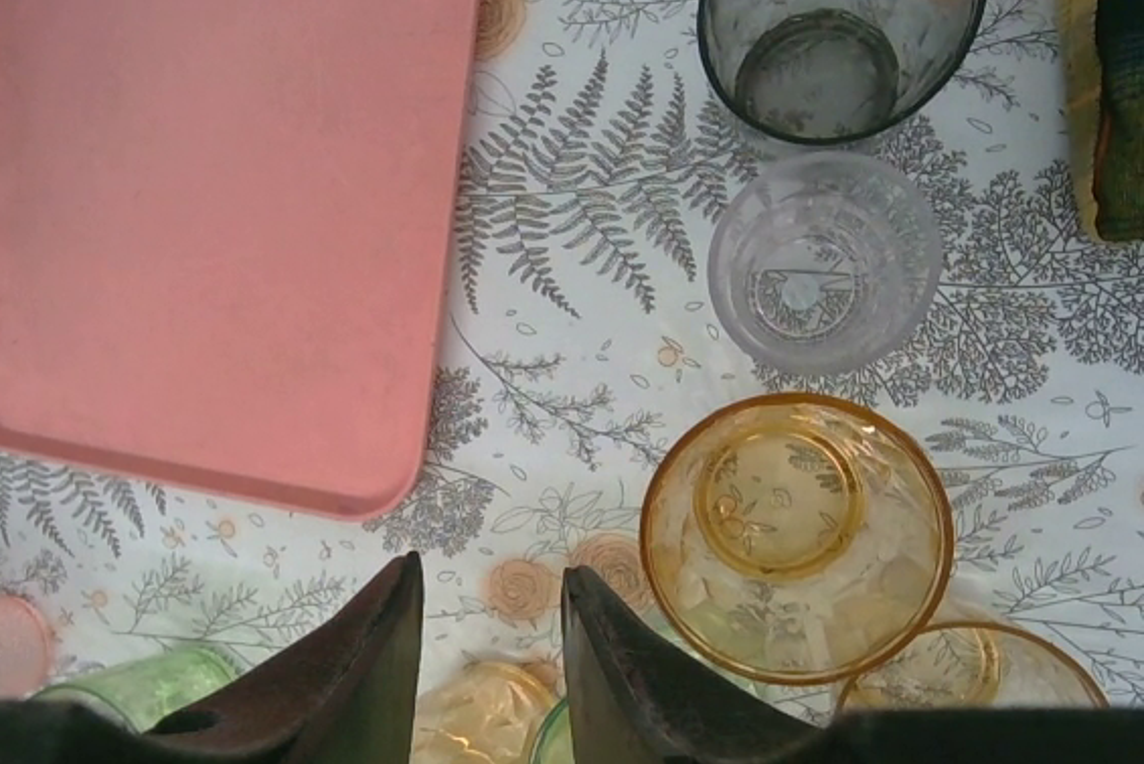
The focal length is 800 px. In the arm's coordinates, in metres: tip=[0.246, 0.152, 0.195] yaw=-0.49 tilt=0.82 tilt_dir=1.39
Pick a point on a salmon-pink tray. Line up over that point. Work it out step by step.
Salmon-pink tray: pixel (201, 187)
Where the gripper would land: (636, 484)
Error right in the image ≈ -0.197 m
Error up in the image ≈ 0.129 m
Image right, in the arm's axes = (cos(yaw), sin(yaw)) = (cos(-0.49), sin(-0.49)) = (0.882, -0.471)
Image up, in the arm's axes = (-sin(yaw), cos(yaw)) = (0.471, 0.882)
Move = error right × image right + error up × image up = -0.197 × (0.882, -0.471) + 0.129 × (0.471, 0.882) = (-0.113, 0.207) m
Goal = tip + move = (0.246, 0.152) + (-0.113, 0.207) = (0.133, 0.359) m
Distance to move = √((-0.113)² + 0.207²) = 0.236 m
Already lined up (within 0.02 m)? 0.236 ≥ 0.02, so no
